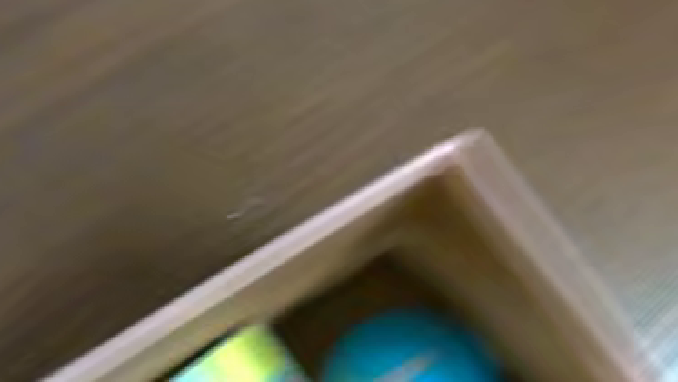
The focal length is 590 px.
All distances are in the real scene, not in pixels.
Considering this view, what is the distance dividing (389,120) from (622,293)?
0.131m

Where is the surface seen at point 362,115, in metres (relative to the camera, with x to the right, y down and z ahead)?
(0.012, -0.034, 0.274)

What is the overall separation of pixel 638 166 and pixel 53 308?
26.4cm

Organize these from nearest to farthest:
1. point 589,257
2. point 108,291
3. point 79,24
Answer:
1. point 108,291
2. point 589,257
3. point 79,24

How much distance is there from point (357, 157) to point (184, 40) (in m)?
0.094

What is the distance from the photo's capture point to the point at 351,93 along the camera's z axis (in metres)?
0.278

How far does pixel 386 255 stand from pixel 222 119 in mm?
93

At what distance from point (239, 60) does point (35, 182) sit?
0.098m

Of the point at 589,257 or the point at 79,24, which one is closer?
the point at 589,257

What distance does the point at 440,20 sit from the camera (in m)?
0.301

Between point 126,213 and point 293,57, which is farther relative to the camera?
point 293,57

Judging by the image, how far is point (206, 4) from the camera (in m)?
0.290

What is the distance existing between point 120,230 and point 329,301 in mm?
87

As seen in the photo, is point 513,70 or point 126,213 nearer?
point 126,213

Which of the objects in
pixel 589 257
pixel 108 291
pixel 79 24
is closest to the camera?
pixel 108 291

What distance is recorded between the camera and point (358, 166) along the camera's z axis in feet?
0.867

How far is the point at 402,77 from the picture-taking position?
28.5cm

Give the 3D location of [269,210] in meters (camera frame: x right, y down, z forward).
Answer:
(-0.028, 0.008, 0.251)

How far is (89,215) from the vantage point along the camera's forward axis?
24.4 cm

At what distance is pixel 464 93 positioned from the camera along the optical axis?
0.285m

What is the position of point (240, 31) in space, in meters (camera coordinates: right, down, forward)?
(-0.044, -0.073, 0.286)

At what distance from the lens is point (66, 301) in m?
0.229

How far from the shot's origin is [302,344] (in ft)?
0.747
